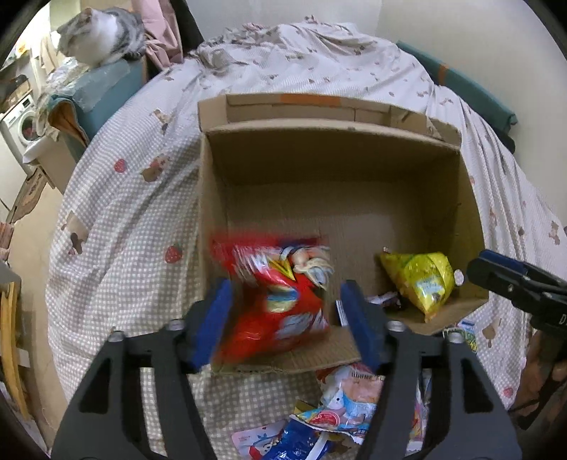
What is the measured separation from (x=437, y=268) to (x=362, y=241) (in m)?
0.096

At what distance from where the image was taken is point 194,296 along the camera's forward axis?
220 millimetres

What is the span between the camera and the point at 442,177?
0.719ft

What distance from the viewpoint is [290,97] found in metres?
0.294

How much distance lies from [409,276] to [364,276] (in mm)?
53

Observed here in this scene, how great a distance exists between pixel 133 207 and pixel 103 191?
67mm

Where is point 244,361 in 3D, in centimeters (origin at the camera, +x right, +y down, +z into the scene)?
(-2.7, 9.3, 13.2)

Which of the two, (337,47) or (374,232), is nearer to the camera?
(374,232)

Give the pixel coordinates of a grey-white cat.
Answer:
(99, 35)

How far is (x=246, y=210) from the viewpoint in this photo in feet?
0.808

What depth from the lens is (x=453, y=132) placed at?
0.629 feet

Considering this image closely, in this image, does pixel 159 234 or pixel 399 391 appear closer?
pixel 399 391

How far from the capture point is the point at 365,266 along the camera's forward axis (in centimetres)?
24.2

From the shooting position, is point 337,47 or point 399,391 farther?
point 337,47

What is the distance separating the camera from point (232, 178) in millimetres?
232

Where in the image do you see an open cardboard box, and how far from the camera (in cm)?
(333, 170), 23.5 cm

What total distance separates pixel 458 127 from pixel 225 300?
70.4 cm

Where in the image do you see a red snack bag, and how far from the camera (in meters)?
[280, 294], 0.150 meters

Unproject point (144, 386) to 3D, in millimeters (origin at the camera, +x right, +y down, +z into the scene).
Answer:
(-146, 165, 150)

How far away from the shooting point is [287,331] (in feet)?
0.478
